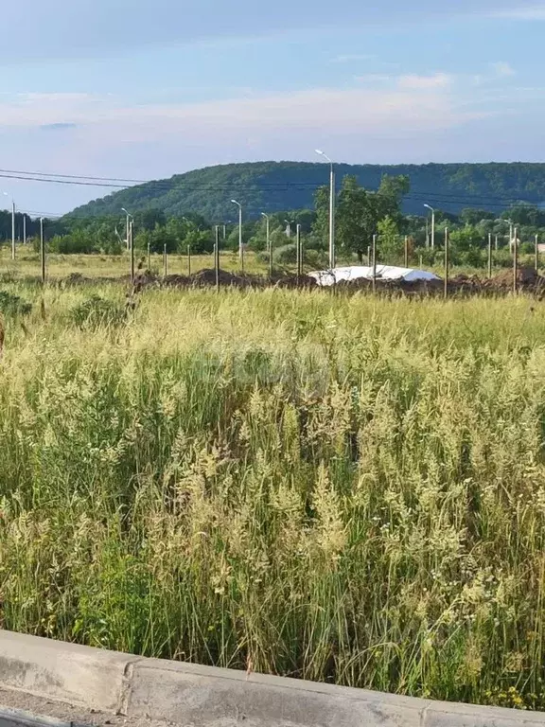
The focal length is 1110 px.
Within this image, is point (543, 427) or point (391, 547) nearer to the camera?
point (391, 547)

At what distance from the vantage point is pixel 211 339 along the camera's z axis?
33.2ft

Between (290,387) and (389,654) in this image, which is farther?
(290,387)

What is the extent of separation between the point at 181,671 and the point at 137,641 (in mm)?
495

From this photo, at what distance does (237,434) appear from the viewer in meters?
7.66

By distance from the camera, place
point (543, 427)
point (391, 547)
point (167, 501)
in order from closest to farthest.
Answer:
point (391, 547) → point (167, 501) → point (543, 427)

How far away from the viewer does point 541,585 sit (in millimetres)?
4684

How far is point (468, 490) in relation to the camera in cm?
606

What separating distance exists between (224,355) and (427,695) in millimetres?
5223

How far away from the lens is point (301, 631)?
4.73 meters

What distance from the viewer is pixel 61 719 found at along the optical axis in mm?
4246

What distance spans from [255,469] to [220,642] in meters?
1.69

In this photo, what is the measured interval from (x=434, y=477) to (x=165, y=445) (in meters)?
2.34

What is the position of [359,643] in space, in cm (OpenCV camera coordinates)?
(36, 117, 464)

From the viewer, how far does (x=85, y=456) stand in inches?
244

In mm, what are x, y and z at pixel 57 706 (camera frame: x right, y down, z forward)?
(-856, 1364, 4402)

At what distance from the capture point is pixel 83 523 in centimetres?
523

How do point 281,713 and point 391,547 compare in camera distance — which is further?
point 391,547

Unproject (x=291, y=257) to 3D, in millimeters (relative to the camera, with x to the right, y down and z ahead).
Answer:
(1026, -5633, 58594)

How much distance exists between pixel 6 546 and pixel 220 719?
1843 mm

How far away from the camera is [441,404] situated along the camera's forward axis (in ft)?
22.8

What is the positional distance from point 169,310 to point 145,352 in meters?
5.27

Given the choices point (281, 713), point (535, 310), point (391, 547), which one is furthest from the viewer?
point (535, 310)
